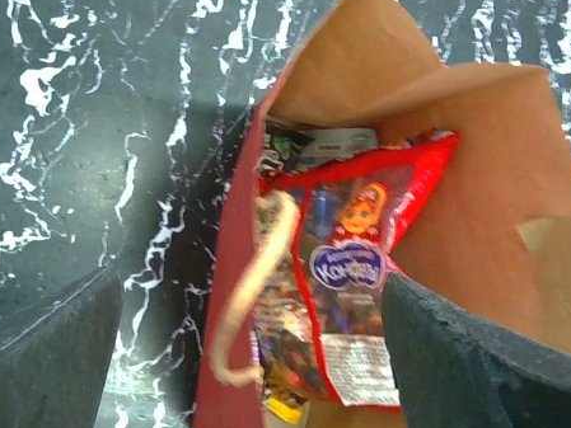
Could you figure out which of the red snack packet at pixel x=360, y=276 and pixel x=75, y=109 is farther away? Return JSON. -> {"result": "pixel x=75, y=109"}
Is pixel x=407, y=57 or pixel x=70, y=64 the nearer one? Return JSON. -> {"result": "pixel x=407, y=57"}
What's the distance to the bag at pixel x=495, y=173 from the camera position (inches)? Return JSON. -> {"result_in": 12.3}
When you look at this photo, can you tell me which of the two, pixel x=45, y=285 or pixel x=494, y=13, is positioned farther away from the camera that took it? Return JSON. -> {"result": "pixel x=494, y=13"}
